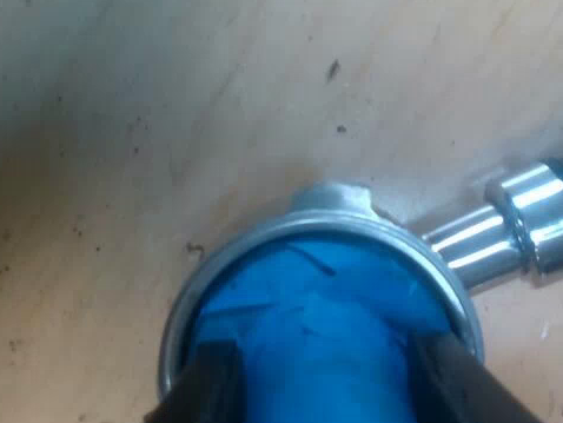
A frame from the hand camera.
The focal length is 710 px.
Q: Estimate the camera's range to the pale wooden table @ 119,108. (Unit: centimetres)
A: 14.7
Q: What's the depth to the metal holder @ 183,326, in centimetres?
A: 11.2
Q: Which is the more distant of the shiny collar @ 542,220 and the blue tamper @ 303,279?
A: shiny collar
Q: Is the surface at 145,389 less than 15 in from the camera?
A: yes
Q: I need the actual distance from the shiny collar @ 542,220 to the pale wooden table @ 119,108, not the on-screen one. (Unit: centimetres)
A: 8.5
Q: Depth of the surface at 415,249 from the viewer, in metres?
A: 0.114
